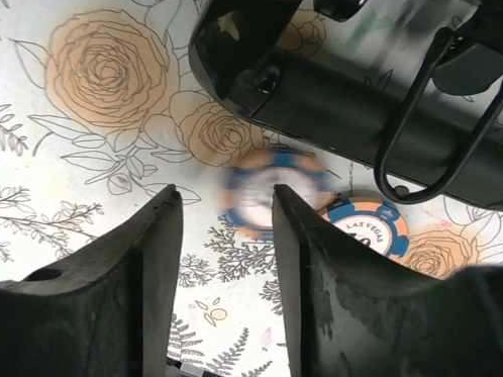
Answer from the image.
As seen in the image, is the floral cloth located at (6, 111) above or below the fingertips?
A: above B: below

A

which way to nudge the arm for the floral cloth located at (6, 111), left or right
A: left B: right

A

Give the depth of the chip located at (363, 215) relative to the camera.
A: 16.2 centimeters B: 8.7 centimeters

A

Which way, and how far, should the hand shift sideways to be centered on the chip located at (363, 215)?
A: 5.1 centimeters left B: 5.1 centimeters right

B

